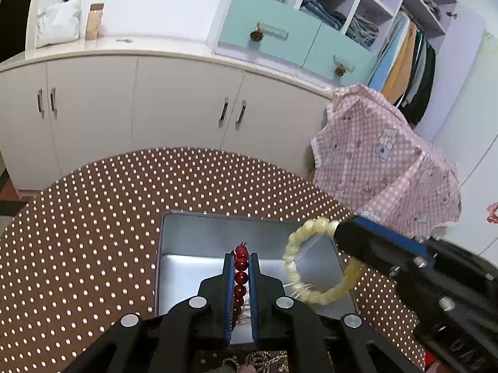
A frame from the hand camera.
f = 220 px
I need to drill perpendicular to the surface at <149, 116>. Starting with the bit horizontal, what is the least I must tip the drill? 2 degrees
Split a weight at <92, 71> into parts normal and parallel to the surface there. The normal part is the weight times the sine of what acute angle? 2 degrees
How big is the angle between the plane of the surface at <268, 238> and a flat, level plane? 90 degrees
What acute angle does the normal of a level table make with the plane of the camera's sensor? 38 degrees
